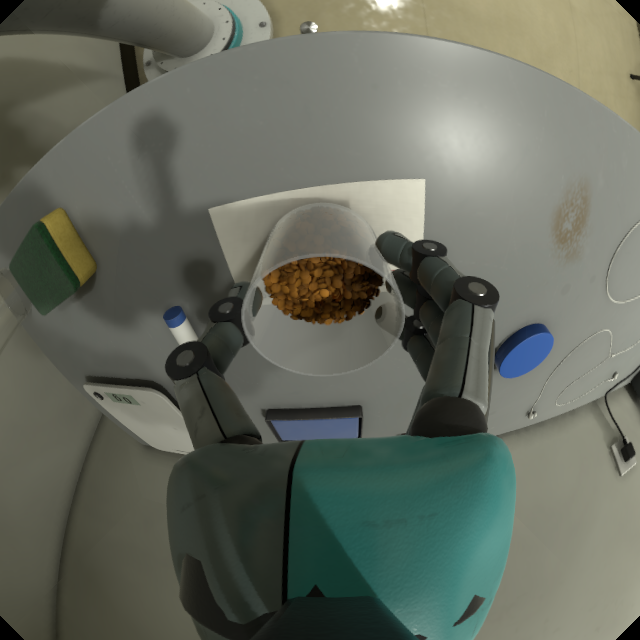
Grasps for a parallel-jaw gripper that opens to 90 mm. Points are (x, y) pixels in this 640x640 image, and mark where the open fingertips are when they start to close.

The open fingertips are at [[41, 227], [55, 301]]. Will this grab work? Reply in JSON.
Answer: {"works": false, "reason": "finger_hits_object"}

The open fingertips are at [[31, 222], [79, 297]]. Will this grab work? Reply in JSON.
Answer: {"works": true}

